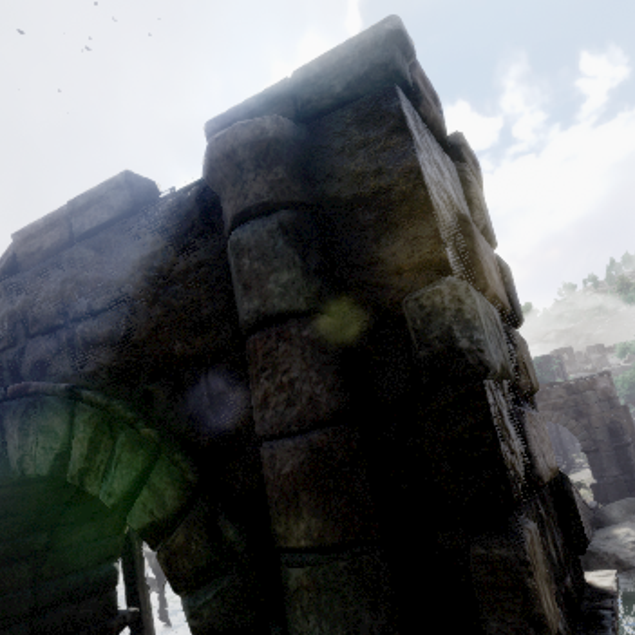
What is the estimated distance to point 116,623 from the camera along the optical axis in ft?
22.5

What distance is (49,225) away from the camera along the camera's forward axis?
4600 millimetres

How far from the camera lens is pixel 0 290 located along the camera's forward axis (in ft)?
16.0

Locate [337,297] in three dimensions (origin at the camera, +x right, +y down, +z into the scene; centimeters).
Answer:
(11, -11, 340)

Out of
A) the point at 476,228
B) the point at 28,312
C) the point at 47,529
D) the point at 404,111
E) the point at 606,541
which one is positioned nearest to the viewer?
the point at 404,111

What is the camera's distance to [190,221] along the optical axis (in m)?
4.01

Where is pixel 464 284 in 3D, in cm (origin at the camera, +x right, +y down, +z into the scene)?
(75, -16, 304)

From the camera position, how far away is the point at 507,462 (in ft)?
9.52

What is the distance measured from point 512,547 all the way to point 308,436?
113 centimetres

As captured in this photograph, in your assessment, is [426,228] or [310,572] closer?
[310,572]

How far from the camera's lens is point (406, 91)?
141 inches

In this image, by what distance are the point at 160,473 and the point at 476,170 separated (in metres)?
3.68

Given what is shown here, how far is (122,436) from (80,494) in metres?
2.52

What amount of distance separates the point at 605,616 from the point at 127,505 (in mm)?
3342

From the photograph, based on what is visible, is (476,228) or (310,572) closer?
(310,572)

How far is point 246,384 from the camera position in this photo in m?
3.63

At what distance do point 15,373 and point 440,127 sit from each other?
3827 millimetres

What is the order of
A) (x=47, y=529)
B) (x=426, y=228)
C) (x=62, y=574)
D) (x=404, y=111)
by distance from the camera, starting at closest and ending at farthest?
(x=426, y=228) < (x=404, y=111) < (x=47, y=529) < (x=62, y=574)

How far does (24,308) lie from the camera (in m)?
4.72

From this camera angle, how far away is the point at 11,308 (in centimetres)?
478

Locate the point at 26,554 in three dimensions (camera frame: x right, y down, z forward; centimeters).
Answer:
(-311, 252, 586)

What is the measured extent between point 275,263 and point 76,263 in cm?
202

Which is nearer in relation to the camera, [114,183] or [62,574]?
[114,183]
